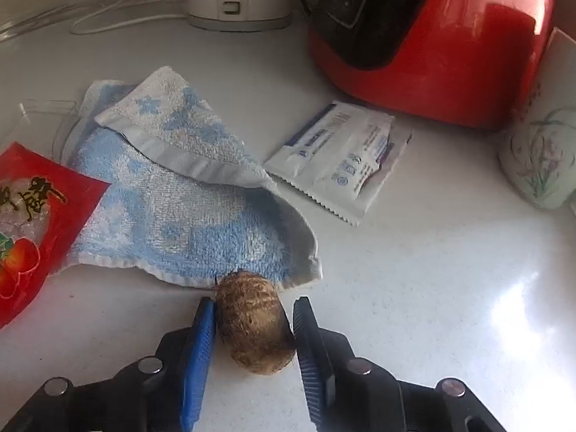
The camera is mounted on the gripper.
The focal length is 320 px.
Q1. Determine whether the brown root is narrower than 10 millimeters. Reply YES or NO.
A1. NO

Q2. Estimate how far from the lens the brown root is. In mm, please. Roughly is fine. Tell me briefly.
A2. 109 millimeters from the camera.

